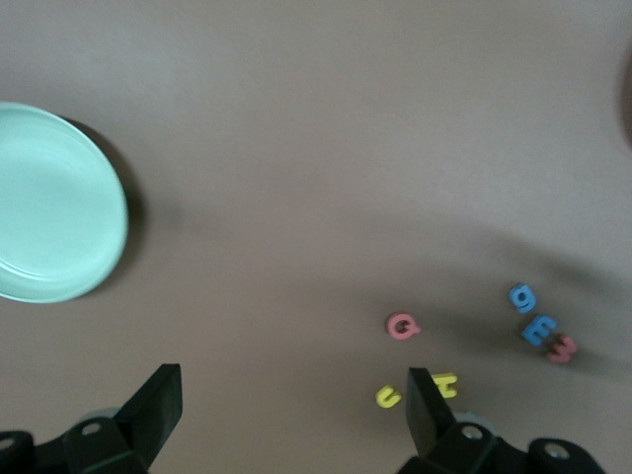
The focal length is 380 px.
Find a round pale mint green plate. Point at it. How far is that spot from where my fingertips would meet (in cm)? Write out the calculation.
Where the fingertips would meet: at (295, 385), depth ~ 16.4 cm
Round pale mint green plate: at (62, 197), depth ~ 39.8 cm
Ahead = object depth - fingertip depth = 39.8 - 16.4 = 23.4 cm
Right of the fingertips ~ -25.9 cm
Down from the fingertips ~ -10.8 cm
Straight-line distance = sqrt(ahead**2 + right**2 + down**2) = sqrt(23.4**2 + (-25.9)**2 + (-10.8)**2) = 36.5 cm
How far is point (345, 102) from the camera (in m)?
0.40
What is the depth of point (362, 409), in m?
0.48
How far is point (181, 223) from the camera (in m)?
0.41
